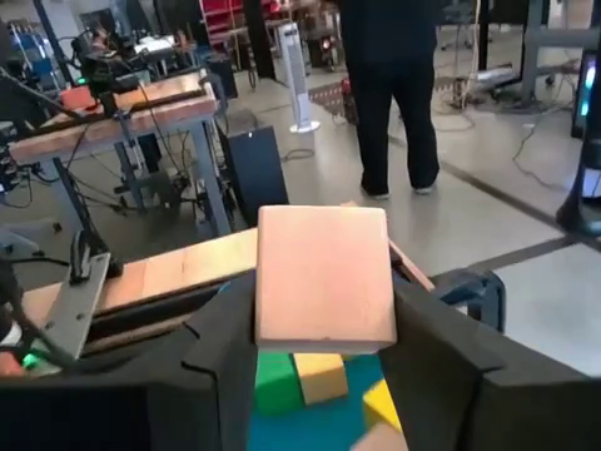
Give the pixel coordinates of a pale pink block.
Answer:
(323, 276)

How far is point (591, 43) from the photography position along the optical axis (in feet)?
8.665

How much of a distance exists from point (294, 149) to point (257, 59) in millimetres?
2786

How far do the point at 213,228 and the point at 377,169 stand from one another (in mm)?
932

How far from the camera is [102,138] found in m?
1.447

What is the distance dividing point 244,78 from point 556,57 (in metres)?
3.773

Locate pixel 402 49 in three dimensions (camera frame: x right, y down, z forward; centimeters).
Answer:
(44.9, -78.1, 184.4)

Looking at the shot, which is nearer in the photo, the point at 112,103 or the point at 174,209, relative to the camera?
the point at 112,103

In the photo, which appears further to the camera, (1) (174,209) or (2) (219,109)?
(1) (174,209)

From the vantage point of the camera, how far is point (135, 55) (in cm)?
208.1

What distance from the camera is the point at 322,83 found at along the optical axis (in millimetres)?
4944

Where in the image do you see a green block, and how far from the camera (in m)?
(273, 381), 0.265 m

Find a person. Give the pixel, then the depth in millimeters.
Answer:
[396,87], 1976 millimeters

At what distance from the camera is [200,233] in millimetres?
1946

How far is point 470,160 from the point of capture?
258.4cm

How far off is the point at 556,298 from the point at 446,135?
1.822 m

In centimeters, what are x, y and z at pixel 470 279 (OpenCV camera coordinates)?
(13.0, 4.2, 32.4)

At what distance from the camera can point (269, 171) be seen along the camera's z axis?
2.076 meters

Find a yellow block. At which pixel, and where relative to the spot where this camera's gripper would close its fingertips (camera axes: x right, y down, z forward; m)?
(319,371), offset (0.010, 0.076, 0.155)

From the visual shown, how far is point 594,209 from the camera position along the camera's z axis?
1830 millimetres

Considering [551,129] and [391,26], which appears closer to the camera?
[391,26]
